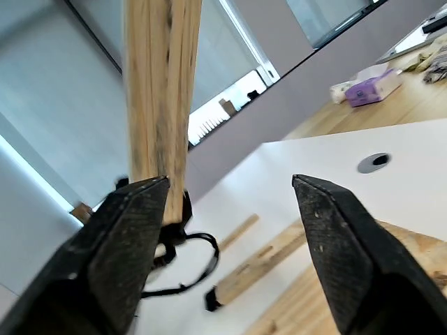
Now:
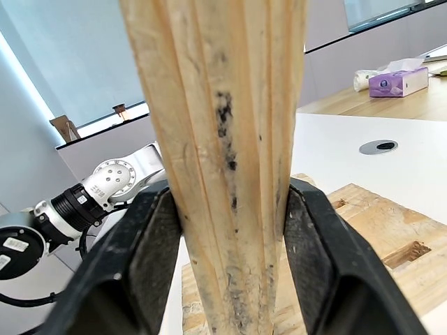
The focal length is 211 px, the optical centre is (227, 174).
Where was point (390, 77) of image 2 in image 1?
[363, 87]
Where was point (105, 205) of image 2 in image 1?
hidden
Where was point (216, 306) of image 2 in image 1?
out of view
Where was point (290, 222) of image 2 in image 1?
on the gripper
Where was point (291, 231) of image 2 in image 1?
on the gripper
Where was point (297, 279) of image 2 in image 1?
on the gripper
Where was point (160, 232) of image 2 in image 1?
on the gripper
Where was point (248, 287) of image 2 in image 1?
out of view
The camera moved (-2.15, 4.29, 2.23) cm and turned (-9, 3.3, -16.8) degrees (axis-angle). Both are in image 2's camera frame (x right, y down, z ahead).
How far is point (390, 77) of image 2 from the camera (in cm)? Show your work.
Same point in image 1: (363, 87)
Lens distortion: small
Corrected for the turn = (363, 87) rotated by (9, -3.3, 16.8) degrees = (379, 94)
Parallax in y = 94 - 77 = 17 px
Pixels from centre = 94 - 174 = -80 px
Depth = (focal length * move down - pixels from centre * move ahead) / parallax = (211 * 4.29 - (-80) * 2.23) / 17 = (905.19 - (-178.4)) / 17 = 1083.59 / 17 = 63.7 cm
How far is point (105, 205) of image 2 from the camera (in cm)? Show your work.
Same point in image 1: hidden, so can't triangulate
Depth: about 32.1 cm
